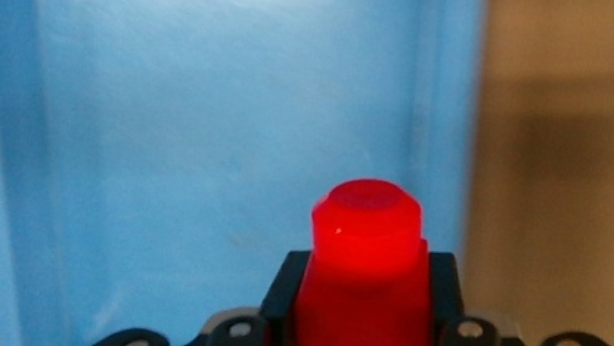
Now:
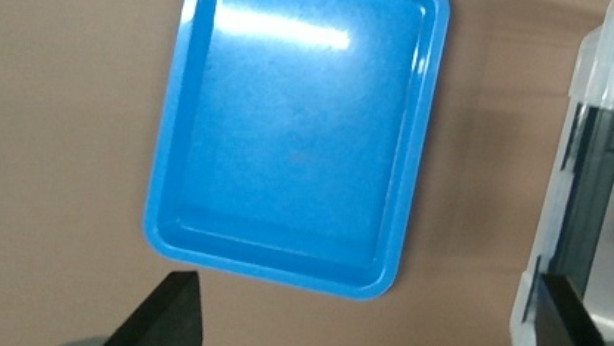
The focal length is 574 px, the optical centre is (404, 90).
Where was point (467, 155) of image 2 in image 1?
[536, 195]
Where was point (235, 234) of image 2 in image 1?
out of view
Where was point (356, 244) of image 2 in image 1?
out of view
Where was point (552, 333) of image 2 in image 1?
on the gripper
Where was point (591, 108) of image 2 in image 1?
out of view
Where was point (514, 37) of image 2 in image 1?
out of view
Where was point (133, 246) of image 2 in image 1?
out of view
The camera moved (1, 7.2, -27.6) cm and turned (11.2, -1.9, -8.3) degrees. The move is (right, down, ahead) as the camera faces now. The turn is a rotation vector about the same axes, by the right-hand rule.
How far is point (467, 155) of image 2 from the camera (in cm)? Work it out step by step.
In image 1: (536, 195)
Lens distortion: small
Corrected for the turn = (536, 195) rotated by (-11.2, 1.9, 8.3) degrees = (539, 339)
Parallax in y = 339 − 155 = 184 px
Pixels from centre = 339 − 90 = 249 px
Depth = (focal length × move down − pixels from centre × move ahead) / parallax = (574 × 7.2 − 249 × (-27.6)) / 184 = (4132.8 − (-6872.4)) / 184 = 11005.2 / 184 = 59.8 cm
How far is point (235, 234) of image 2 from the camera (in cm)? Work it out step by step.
In image 1: out of view, so can't triangulate
Depth by eye ≈ 61.0 cm
